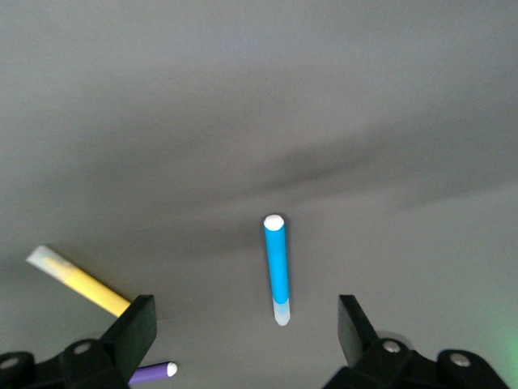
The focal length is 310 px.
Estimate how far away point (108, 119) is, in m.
0.20
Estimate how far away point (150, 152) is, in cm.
21.2
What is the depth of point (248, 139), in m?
0.21
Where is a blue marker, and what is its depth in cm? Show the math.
Position in the image: (278, 267)
Edge pixels: (269, 271), (288, 269)
Apparent size = √((288 - 269)² + (271 - 269)²) = 19 px
True size ≈ 1.7 cm
Distance from the camera = focal length × true size / apparent size = 310 × 1.7 / 19 = 27.7 cm
